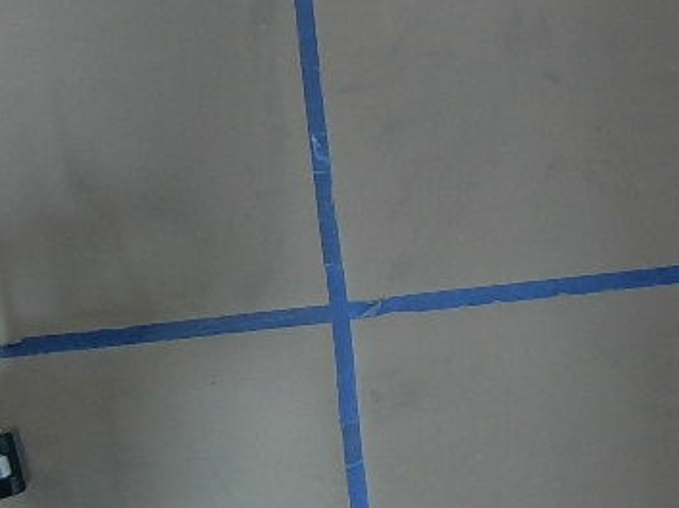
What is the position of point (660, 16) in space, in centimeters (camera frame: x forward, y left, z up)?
(48.4, -17.5, 12.9)

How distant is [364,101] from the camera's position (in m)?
0.486

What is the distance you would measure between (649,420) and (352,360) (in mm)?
167

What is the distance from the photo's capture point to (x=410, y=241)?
48.9 centimetres

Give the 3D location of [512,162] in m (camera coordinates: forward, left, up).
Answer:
(0.487, -0.095, 0.050)

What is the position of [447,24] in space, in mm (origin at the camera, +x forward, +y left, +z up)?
(484, -59, 125)

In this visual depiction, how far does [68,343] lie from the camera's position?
1.614 feet

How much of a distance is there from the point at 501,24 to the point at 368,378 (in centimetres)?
20.6

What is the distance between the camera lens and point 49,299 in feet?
1.611

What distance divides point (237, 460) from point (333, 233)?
0.445 ft

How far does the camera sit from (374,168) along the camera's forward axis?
19.20 inches

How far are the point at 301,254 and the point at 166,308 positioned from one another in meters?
0.079

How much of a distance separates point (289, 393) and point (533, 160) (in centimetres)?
18.5

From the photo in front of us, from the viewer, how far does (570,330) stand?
19.31 inches

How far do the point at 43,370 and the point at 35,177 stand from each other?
105mm

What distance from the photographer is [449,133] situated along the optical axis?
487 mm

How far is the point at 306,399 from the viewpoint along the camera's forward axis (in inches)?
19.39

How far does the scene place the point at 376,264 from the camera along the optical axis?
0.490 m
